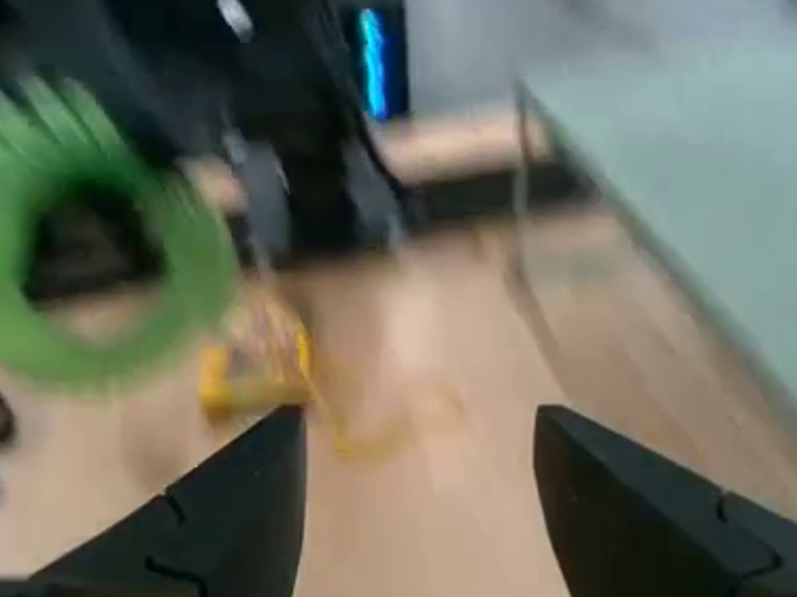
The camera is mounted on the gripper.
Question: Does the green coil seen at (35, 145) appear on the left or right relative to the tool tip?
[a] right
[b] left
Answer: [b] left

